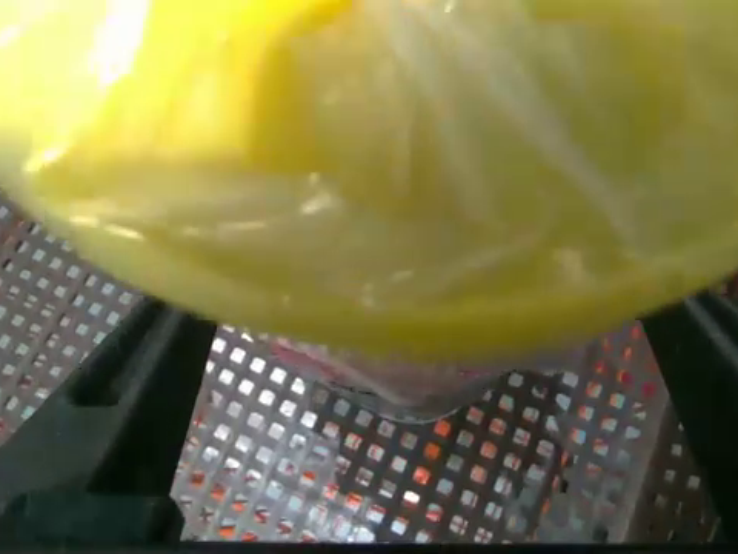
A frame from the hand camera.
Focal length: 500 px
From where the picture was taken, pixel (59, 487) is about 68mm away.
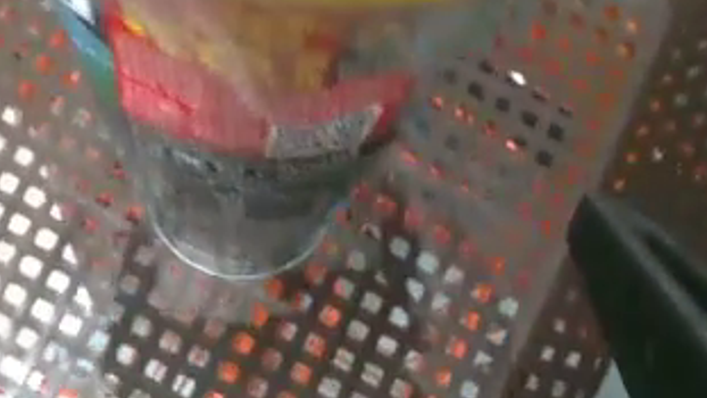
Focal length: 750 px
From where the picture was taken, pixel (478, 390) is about 258mm away.
